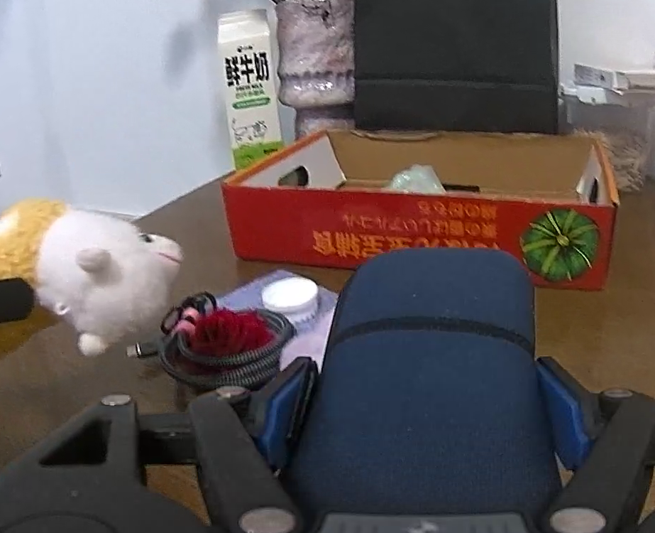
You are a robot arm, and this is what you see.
Estimate depth: the spot at (x=54, y=459). No need to be exact.
7 cm

Checking: how far is the spot at (x=140, y=132) from the spot at (x=54, y=459)? No need to be exact.
109 cm

The spot at (x=487, y=365) or the spot at (x=95, y=155): which one is farther away from the camera?
the spot at (x=95, y=155)

Is the spot at (x=387, y=141) or is the spot at (x=590, y=481) the farther one from the camera?
the spot at (x=387, y=141)

Would you say the spot at (x=396, y=119) sits under 140 cm away from the camera? (yes/no)
yes

Is the spot at (x=140, y=132) out past 60 cm from the camera? (yes/no)
yes

